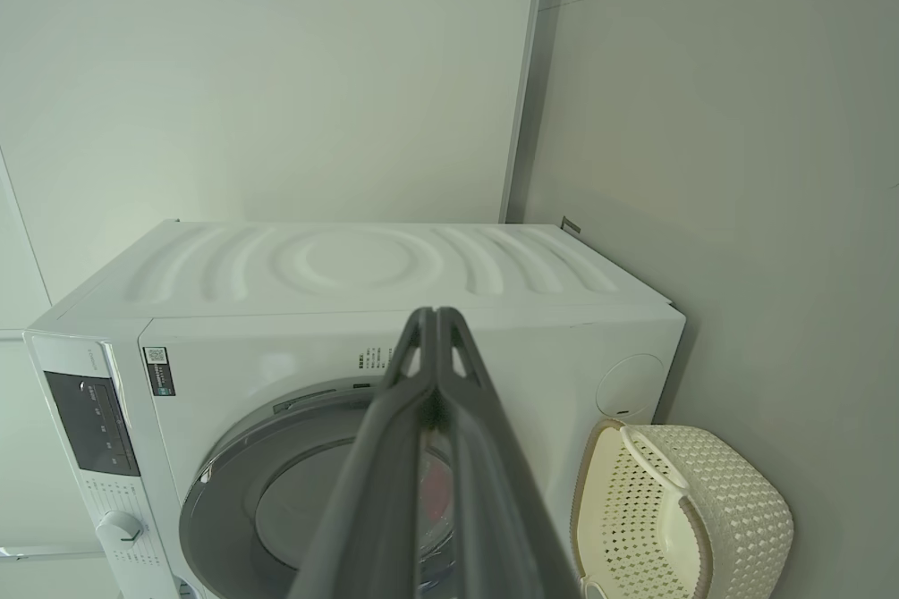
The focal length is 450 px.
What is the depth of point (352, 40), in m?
0.89
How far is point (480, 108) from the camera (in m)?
1.01
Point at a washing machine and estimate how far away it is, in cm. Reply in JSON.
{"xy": [211, 354], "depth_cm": 48.1}
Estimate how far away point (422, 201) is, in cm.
107.6
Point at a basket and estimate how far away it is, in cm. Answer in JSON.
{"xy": [665, 552], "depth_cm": 65.5}
